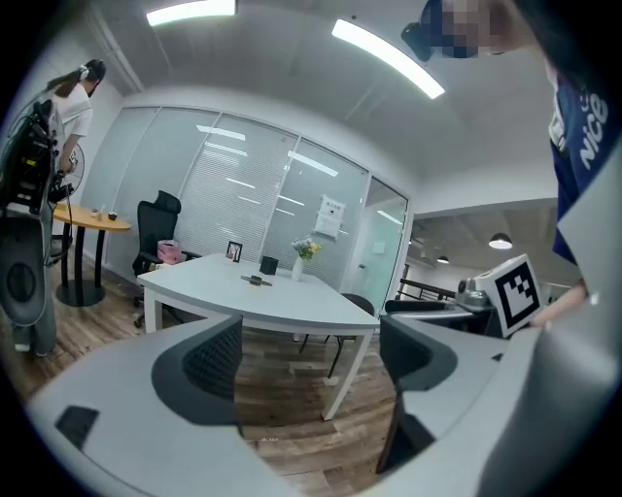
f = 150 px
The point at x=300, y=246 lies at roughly 103 centimetres from the camera.
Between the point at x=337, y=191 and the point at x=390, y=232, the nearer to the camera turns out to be the point at x=337, y=191.
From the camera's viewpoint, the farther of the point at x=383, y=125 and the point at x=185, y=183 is the point at x=383, y=125.
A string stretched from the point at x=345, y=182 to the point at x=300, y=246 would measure 129 centimetres.
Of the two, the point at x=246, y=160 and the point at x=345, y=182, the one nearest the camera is the point at x=246, y=160.
